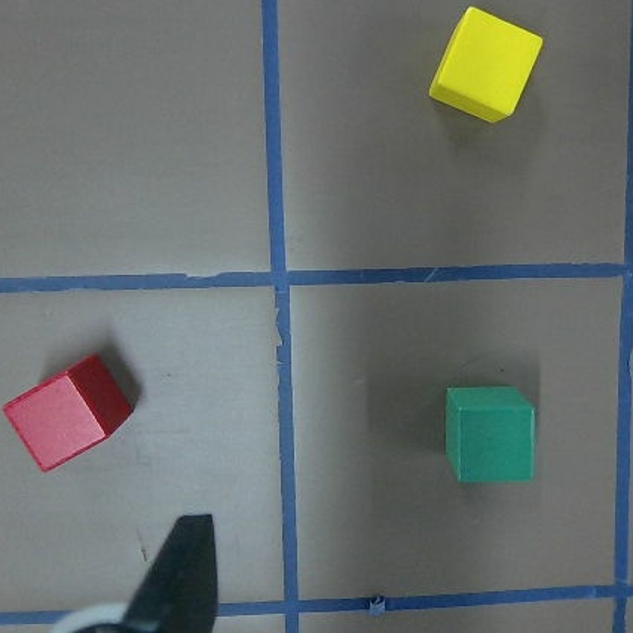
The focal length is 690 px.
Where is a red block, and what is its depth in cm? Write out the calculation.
Location: (76, 409)
Endpoints: (51, 379), (90, 448)
Apparent size = sqrt((90 - 51)**2 + (448 - 379)**2) = 79 px
Real size ~ 4.8 cm
Distance from the camera = focal length * real size / apparent size = 690 * 4.8 / 79 = 41.9 cm
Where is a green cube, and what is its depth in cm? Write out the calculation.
Location: (489, 421)
Endpoints: (490, 387), (490, 482)
Apparent size = 482 - 387 = 95 px
Real size ~ 6.3 cm
Distance from the camera = focal length * real size / apparent size = 690 * 6.3 / 95 = 45.8 cm
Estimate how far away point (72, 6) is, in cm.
44.4
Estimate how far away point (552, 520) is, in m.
0.497
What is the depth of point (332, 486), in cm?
48.8
